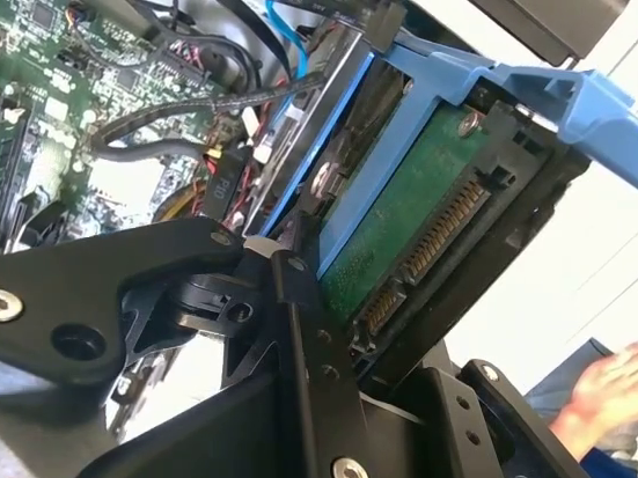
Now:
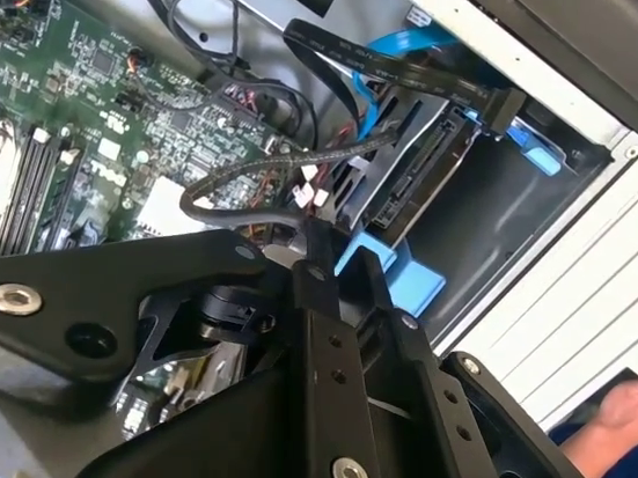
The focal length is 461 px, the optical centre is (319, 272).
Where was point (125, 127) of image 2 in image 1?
[71, 86]
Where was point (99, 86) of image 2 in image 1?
[41, 42]
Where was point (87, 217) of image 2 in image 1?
[38, 180]
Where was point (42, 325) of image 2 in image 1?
on the gripper
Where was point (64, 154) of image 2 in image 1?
[7, 112]
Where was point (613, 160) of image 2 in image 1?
hidden
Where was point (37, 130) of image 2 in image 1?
out of view
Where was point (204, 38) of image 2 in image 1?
out of view
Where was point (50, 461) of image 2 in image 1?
on the gripper
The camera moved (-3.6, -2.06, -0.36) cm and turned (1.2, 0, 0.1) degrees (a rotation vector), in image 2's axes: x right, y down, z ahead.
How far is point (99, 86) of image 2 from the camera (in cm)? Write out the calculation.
Same point in image 1: (41, 42)
Lens distortion: small
Corrected for the turn = (41, 42) rotated by (-1.2, 0, -0.1) degrees = (43, 54)
Shift in x = 43 − 99 = -56 px
Pixels from centre = 43 − 319 = -276 px
Depth = (focal length × move right − pixels from centre × move ahead) / shift = (461 × (-3.6) − (-276) × (-0.36)) / (-56) = (-1659.6 − 99.36) / (-56) = -1758.96 / (-56) = 31.4 cm
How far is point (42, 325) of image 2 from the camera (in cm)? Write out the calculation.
Same point in image 1: it moves with the camera, so can't triangulate
Depth ≈ 6.9 cm
